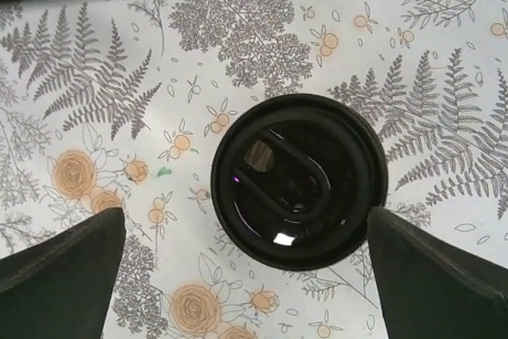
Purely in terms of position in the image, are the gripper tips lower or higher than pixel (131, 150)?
The gripper tips are lower in the image.

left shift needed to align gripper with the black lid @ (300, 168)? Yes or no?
no

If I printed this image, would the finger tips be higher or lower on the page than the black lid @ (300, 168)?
In the image, the finger tips appear lower than the black lid @ (300, 168).

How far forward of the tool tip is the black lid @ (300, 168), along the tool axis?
Estimated 0.050 m.

